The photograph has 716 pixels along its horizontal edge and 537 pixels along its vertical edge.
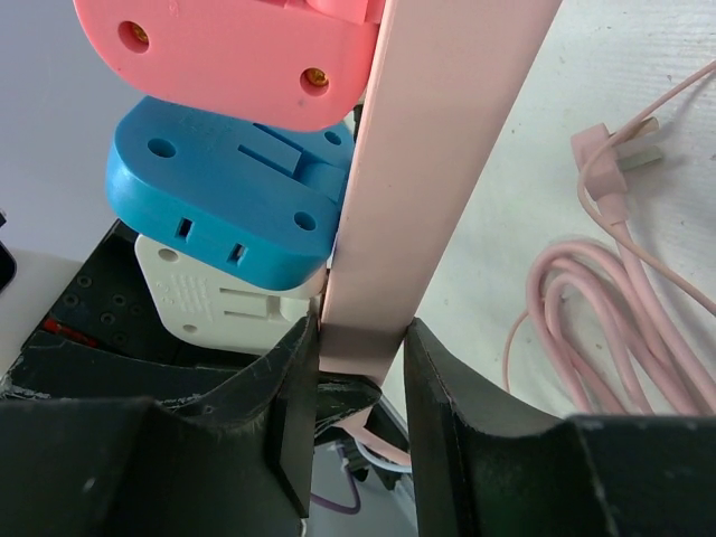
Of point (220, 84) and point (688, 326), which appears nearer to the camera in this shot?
point (220, 84)

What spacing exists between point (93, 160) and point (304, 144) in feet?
1.76

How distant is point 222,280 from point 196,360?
0.07 metres

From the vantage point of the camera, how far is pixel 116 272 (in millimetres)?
189

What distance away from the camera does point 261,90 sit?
0.262 ft

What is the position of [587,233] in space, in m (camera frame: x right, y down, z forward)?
(0.125, -0.024, 0.248)

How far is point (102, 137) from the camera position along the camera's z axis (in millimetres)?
531

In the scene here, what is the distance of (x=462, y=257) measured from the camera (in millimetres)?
343

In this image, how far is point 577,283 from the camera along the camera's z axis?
0.839ft

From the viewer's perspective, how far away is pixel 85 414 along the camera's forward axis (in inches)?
1.30

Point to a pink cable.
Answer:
[603, 313]

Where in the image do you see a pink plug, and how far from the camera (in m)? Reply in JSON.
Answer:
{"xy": [224, 56], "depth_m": 0.075}

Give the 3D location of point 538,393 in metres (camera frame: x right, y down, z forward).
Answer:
(0.113, 0.078, 0.289)

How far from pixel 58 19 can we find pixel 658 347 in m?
0.62

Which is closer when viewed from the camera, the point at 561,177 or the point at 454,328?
the point at 561,177

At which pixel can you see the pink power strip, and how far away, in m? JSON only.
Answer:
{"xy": [446, 145], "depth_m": 0.092}

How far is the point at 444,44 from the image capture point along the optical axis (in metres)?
0.08

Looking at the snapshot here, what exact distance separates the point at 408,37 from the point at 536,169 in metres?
0.22

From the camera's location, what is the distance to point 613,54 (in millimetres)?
224

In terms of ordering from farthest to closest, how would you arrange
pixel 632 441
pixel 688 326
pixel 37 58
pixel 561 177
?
pixel 37 58, pixel 561 177, pixel 688 326, pixel 632 441
